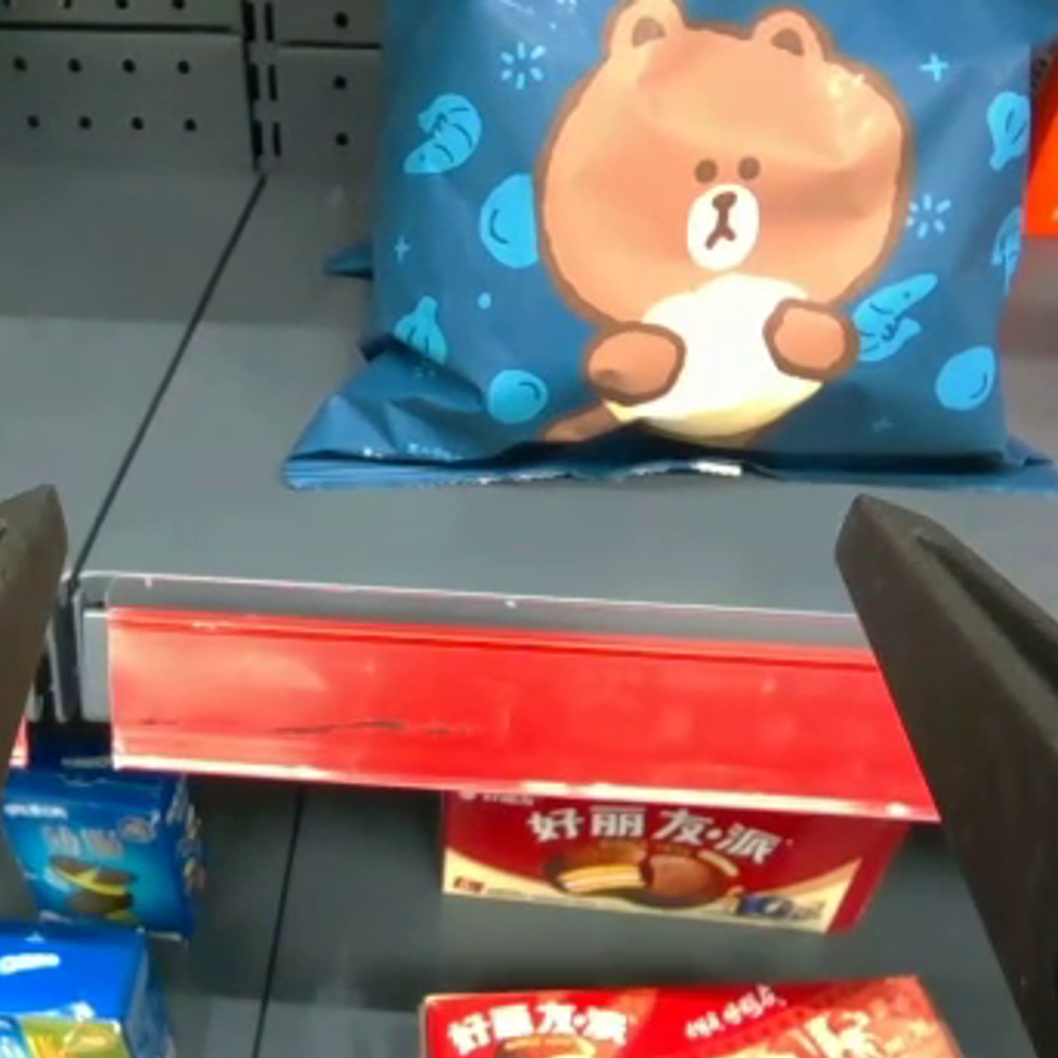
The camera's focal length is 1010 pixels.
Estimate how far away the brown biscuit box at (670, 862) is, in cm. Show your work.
Real size ≈ 26.7 cm
Edge pixels: (445, 846), (879, 877)
Apparent size = sqrt((879 - 445)^2 + (877 - 846)^2) = 435 px
Depth = focal length * real size / apparent size = 1010 * 26.7 / 435 = 62.0 cm
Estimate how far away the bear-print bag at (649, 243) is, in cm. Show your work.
Real size ≈ 16.6 cm
Edge pixels: (371, 243), (1019, 243)
Apparent size = 1019 - 371 = 648 px
Depth = focal length * real size / apparent size = 1010 * 16.6 / 648 = 25.9 cm
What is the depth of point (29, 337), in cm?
35.0
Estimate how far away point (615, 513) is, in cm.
27.6
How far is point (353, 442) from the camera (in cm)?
28.5
